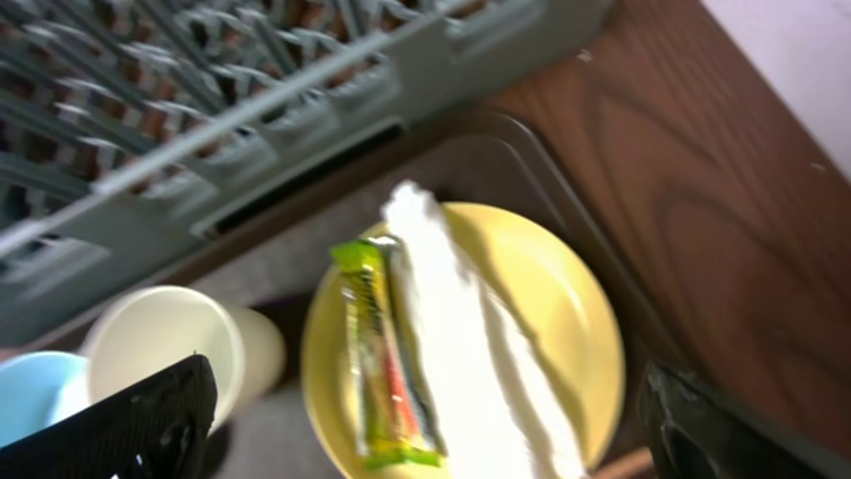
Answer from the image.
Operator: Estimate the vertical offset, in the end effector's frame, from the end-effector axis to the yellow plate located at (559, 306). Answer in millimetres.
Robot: 81 millimetres down
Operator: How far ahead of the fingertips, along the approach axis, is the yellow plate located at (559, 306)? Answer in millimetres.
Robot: 157 millimetres
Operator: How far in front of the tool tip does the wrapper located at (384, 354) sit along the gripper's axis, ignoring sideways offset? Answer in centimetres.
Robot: 13.3 centimetres
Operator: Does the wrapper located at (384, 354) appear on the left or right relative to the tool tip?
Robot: Left
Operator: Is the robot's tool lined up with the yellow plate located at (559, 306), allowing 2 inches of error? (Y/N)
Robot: N
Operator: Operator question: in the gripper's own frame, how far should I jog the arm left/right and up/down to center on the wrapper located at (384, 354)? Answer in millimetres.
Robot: 23 millimetres left / 99 millimetres down
